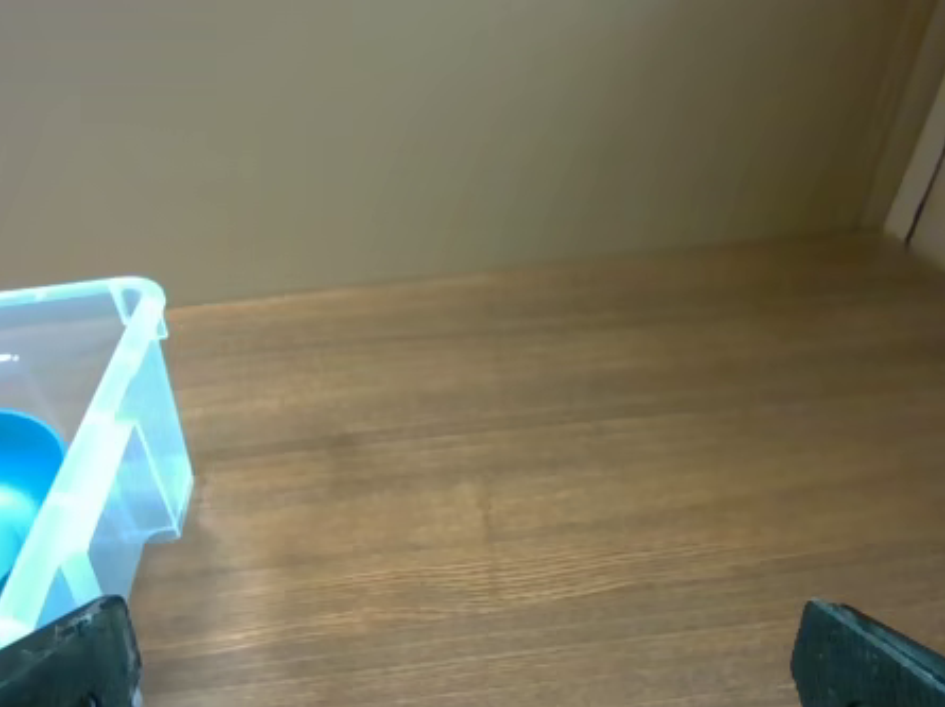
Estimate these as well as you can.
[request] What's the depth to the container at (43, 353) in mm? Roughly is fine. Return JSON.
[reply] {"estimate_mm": 416}
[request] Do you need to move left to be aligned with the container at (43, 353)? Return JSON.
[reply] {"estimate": true}
